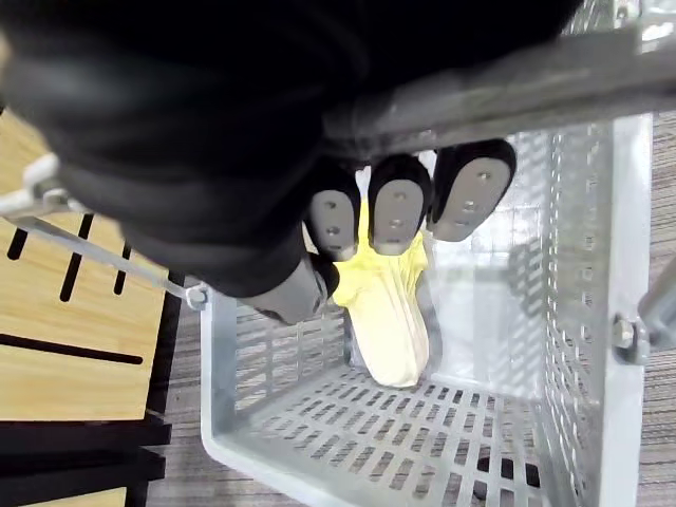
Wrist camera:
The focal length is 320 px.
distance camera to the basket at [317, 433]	23.8 centimetres
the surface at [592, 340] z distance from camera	14.0 centimetres
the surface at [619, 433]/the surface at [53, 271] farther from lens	the surface at [53, 271]
